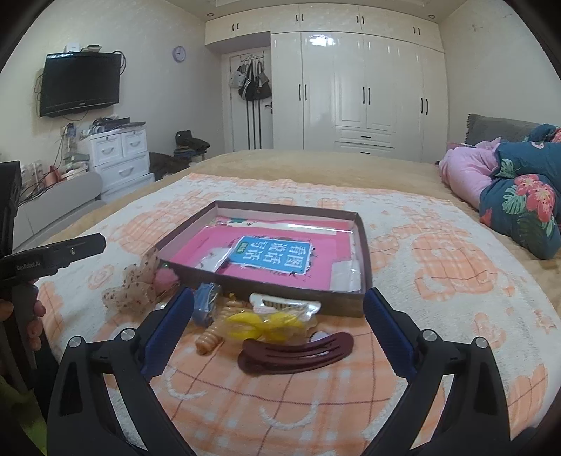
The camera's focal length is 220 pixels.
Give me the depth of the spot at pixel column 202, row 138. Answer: 106.4 in
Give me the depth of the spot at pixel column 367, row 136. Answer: 91.8 in
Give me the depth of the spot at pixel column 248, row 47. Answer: 95.3 in
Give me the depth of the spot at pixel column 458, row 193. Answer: 25.5 in
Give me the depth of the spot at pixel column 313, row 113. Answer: 93.8 in
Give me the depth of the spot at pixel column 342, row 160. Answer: 47.2 in
